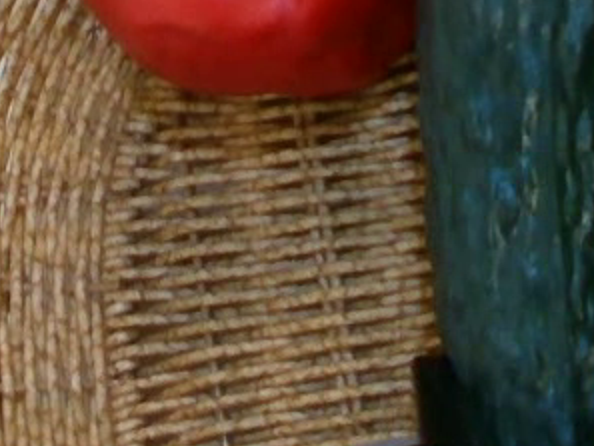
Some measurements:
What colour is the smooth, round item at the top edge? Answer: Bright red.
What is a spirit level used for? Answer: It is used to check whether a surface is perfectly horizontal or vertical.
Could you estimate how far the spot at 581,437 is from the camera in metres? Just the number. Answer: 0.159
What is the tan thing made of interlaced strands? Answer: It is a woven basket.
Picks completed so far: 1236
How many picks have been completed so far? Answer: 1236 picks.
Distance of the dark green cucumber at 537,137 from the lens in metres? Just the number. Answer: 0.159
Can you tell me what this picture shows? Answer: It's a close-up of a woven wicker surface with a shiny rounded item at the top and a long, bumpy item along the right side.
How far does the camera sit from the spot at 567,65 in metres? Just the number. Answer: 0.157
